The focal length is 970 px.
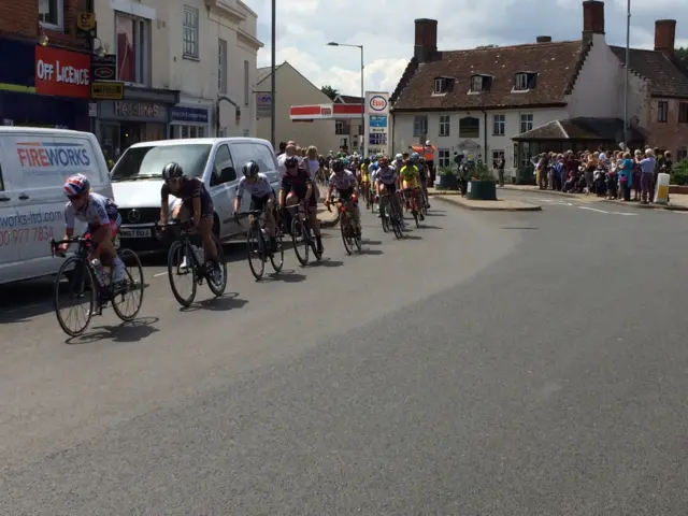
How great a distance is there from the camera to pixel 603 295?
1171 cm

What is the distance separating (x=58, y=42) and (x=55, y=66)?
748 mm

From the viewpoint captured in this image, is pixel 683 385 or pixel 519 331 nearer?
pixel 683 385

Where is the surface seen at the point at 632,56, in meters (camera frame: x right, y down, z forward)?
(20.51, -14.32, 69.06)

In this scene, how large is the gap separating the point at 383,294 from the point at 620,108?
60517 mm

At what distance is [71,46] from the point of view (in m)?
23.6

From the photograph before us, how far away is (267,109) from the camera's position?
124 ft

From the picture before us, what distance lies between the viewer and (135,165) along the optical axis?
1677 cm

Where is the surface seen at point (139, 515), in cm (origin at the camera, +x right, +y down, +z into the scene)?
(-93, 117, 442)

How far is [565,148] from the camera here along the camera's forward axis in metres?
62.0

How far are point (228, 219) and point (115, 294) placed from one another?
7.02 meters

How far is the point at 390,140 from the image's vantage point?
3014 inches

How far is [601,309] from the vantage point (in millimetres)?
10625

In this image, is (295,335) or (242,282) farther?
(242,282)

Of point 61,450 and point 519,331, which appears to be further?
point 519,331

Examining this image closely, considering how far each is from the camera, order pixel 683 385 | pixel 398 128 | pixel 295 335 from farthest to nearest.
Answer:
1. pixel 398 128
2. pixel 295 335
3. pixel 683 385

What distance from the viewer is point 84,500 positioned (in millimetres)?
4617

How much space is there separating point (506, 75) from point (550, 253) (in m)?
55.7

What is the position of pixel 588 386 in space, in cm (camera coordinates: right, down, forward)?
(177, 93, 703)

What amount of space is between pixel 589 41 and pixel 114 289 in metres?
62.3

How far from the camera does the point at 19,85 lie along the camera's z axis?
70.3 feet

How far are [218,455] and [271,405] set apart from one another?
1.11m

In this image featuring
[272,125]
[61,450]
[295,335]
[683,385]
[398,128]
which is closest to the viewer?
[61,450]
